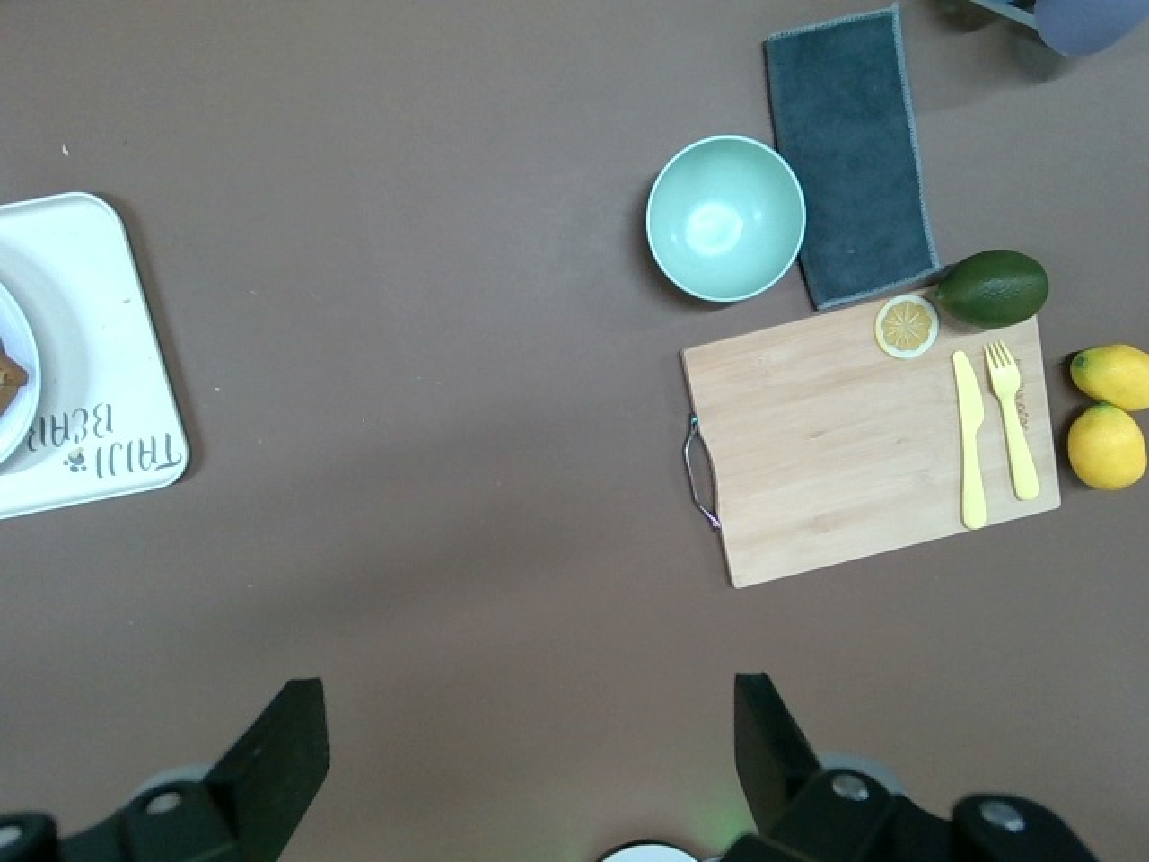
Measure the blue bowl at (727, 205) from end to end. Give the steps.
Real size ≈ 13.5 cm
Edge pixels: (726, 135), (726, 300)
Size in pixels = 300 − 135 = 165 px
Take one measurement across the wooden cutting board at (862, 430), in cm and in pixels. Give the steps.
Real size ≈ 32.2 cm
Edge pixels: (713, 467), (1044, 387)
Size in pixels = √((1044 − 713)² + (467 − 387)²) = 341 px
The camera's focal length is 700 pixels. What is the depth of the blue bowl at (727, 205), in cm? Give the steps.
Depth = focal length × real size ÷ size in pixels = 700 × 13.5 ÷ 165 = 57.3 cm
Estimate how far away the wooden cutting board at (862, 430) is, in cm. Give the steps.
Depth = focal length × real size ÷ size in pixels = 700 × 32.2 ÷ 341 = 66.1 cm
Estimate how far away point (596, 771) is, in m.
0.702
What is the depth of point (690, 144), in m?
0.611
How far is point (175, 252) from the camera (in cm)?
60.8
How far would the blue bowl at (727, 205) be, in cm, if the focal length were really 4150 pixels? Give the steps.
Depth = focal length × real size ÷ size in pixels = 4150 × 13.5 ÷ 165 = 339.5 cm
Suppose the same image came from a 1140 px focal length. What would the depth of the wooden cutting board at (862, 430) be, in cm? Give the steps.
Depth = focal length × real size ÷ size in pixels = 1140 × 32.2 ÷ 341 = 107.6 cm
